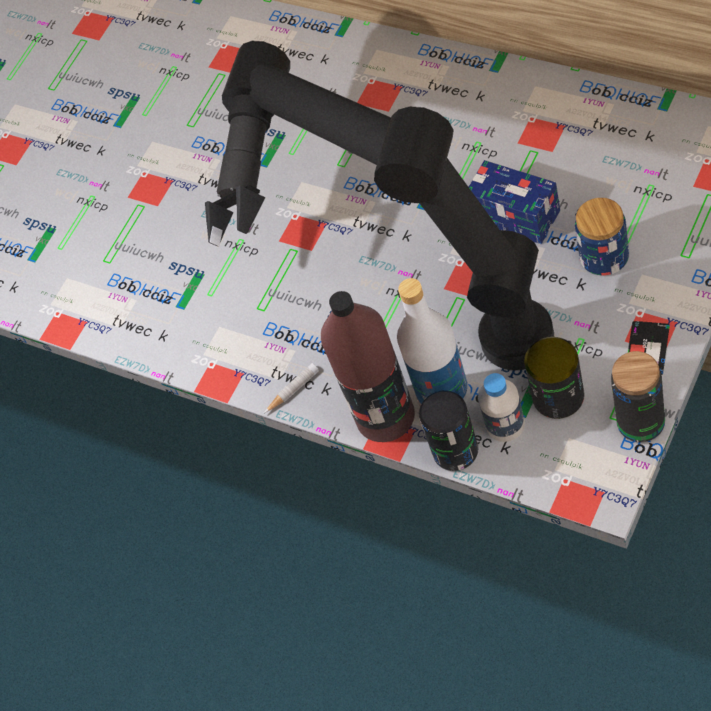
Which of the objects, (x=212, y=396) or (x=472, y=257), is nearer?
(x=472, y=257)

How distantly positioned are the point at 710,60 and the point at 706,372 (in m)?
0.956

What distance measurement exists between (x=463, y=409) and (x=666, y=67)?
2.289ft

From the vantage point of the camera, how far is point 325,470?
10.743 feet

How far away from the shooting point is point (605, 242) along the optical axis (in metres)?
2.277

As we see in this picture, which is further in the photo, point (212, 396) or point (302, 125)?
point (212, 396)

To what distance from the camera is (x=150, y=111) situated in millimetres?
2706

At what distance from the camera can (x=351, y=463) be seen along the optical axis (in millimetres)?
3270

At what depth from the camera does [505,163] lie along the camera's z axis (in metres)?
2.497

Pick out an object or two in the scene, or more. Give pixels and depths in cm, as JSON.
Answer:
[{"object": "box", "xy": [517, 200], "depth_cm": 236.5}, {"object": "can", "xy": [448, 430], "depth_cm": 213.6}]

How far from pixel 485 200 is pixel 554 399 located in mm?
355

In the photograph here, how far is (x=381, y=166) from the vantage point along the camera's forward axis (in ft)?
6.398

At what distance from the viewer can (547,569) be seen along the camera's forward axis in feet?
10.050

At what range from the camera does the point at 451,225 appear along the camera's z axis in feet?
6.732

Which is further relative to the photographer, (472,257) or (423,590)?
(423,590)

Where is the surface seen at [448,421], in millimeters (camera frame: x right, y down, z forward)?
(125, 89, 2140)

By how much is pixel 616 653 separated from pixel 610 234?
3.300ft

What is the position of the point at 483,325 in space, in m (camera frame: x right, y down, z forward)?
(0.187, -0.043, 2.309)
